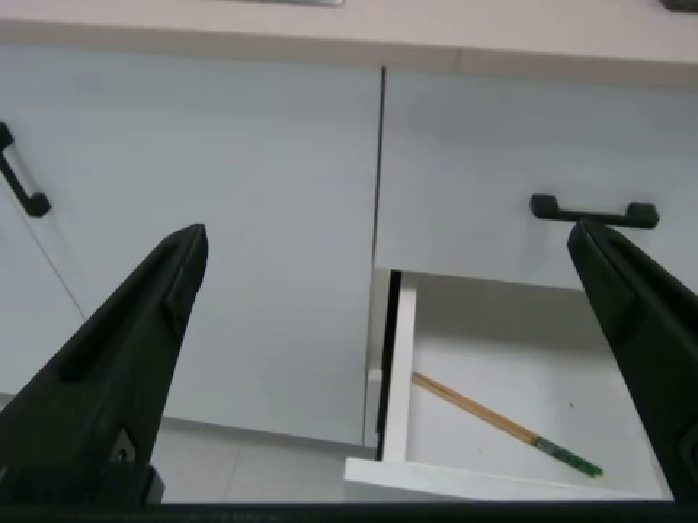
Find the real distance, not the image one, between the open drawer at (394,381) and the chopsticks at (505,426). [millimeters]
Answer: about 196 millimetres
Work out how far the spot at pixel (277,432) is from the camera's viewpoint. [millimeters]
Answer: about 790 millimetres
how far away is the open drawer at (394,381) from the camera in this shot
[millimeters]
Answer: about 464 millimetres
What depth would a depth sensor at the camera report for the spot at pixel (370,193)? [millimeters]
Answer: about 443 millimetres
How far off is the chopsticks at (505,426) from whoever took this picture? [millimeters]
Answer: about 568 millimetres
